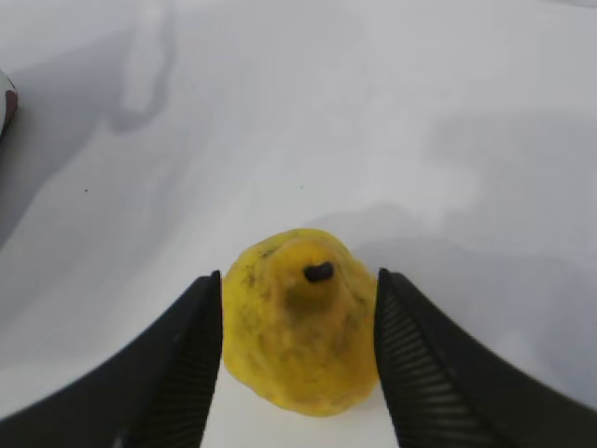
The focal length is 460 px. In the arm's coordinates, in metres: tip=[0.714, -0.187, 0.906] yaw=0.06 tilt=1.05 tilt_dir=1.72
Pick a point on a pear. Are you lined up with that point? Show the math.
Pear: at (300, 327)
Spot straight below the gripper: (310, 347)
Error right in the picture ≈ -0.002 m
Error up in the picture ≈ 0.005 m
Picture right, in the arm's axes = (cos(yaw), sin(yaw)) = (cos(0.06), sin(0.06)) = (0.998, 0.060)
Picture up, in the arm's axes = (-sin(yaw), cos(yaw)) = (-0.060, 0.998)
Move = error right · picture right + error up · picture up = -0.002 · (0.998, 0.060) + 0.005 · (-0.060, 0.998) = (-0.002, 0.005) m
New position = tip + move = (0.714, -0.187) + (-0.002, 0.005) = (0.712, -0.182) m
Length of the move = √((-0.002)² + 0.005²) = 0.005 m
Lined up (within 0.02 m)? 0.005 < 0.02, so yes
